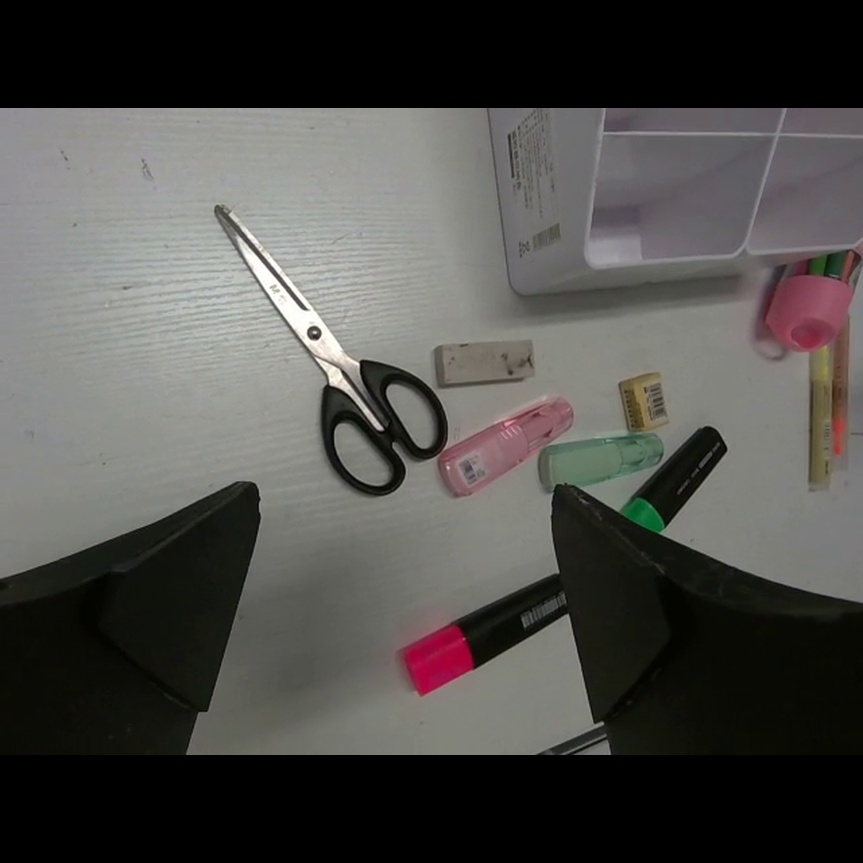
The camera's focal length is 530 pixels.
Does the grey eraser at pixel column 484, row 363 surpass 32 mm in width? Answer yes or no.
No

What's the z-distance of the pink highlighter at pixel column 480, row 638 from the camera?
Around 285 mm

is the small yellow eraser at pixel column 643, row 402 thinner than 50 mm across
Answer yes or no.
Yes

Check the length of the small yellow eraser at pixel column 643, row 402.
Around 34 mm

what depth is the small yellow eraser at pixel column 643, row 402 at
Around 317 mm

